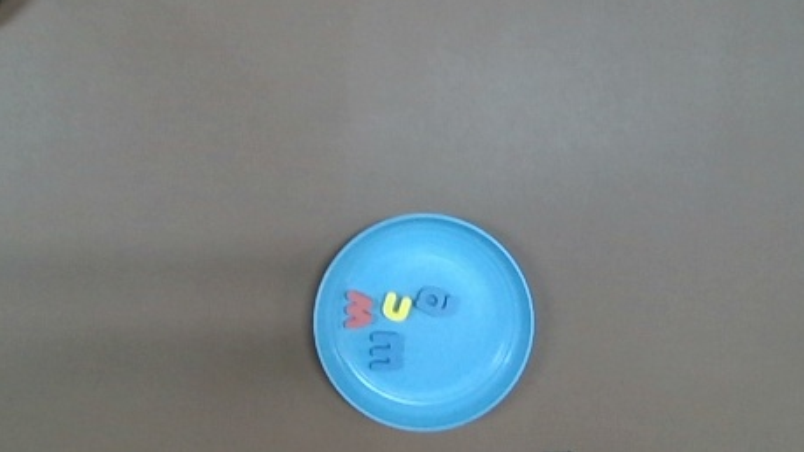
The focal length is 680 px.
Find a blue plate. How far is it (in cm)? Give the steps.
Position in the image: (423, 302)
Edges: (314, 322), (533, 322)
Size in pixels = 533 − 314 = 219 px
Real size ≈ 19.7 cm
Depth = focal length × real size ÷ size in pixels = 680 × 19.7 ÷ 219 = 61.2 cm
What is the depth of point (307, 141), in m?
0.626
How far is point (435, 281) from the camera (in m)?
0.625
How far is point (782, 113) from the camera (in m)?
0.615
